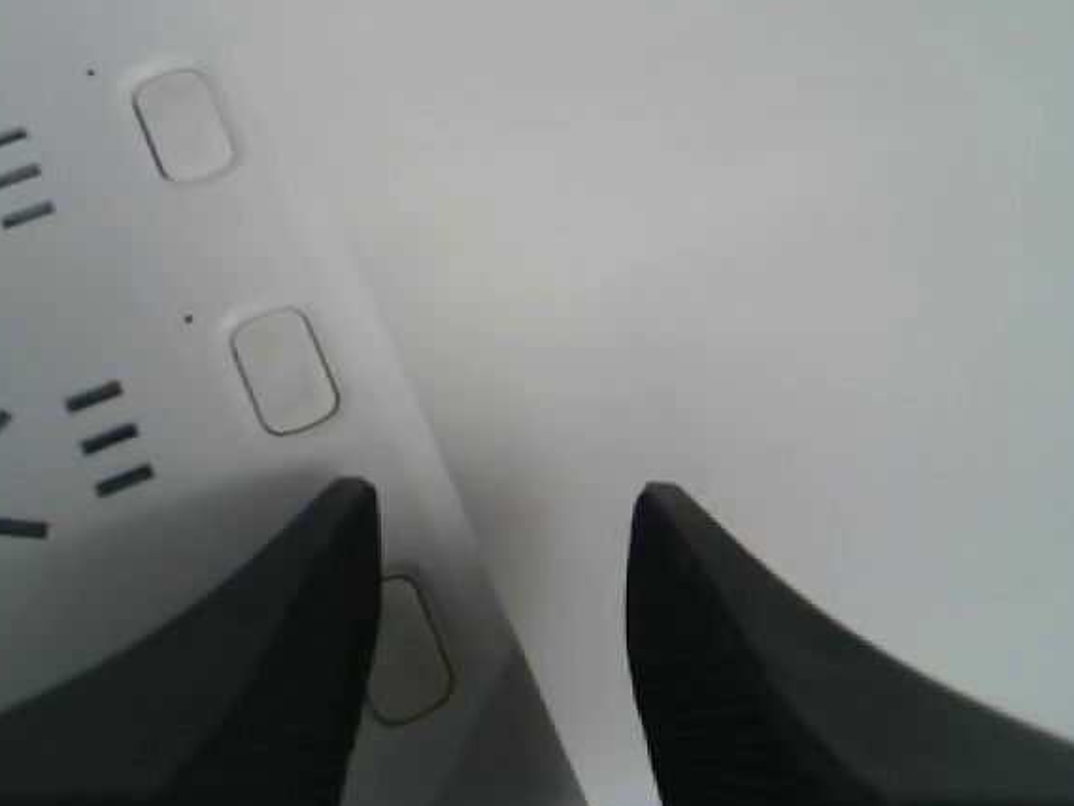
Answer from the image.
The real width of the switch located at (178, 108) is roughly 12 mm.
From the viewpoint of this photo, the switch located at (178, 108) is 144 mm away.
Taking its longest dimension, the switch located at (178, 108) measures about 18 mm.
